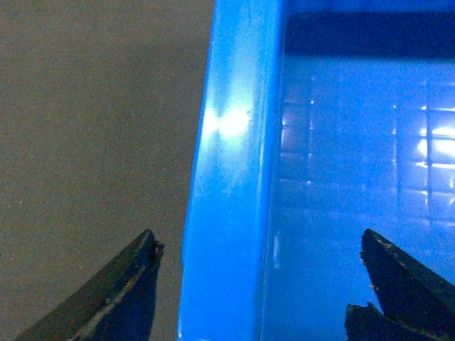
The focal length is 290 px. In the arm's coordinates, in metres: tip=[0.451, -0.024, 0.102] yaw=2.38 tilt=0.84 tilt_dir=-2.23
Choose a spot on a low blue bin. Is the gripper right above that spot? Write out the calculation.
Low blue bin: at (325, 138)
Where the gripper would land: (259, 240)
Error right in the picture ≈ 0.050 m
Error up in the picture ≈ 0.085 m
Picture right, in the arm's axes = (cos(yaw), sin(yaw)) = (cos(2.38), sin(2.38)) = (-0.724, 0.690)
Picture up, in the arm's axes = (-sin(yaw), cos(yaw)) = (-0.690, -0.724)
Move = error right · picture right + error up · picture up = 0.050 · (-0.724, 0.690) + 0.085 · (-0.690, -0.724) = (-0.095, -0.027) m
Target = tip + move = (0.451, -0.024) + (-0.095, -0.027) = (0.356, -0.051) m
Length of the move = √((-0.095)² + (-0.027)²) = 0.099 m
Lined up (within 0.02 m)? 0.099 ≥ 0.02, so no
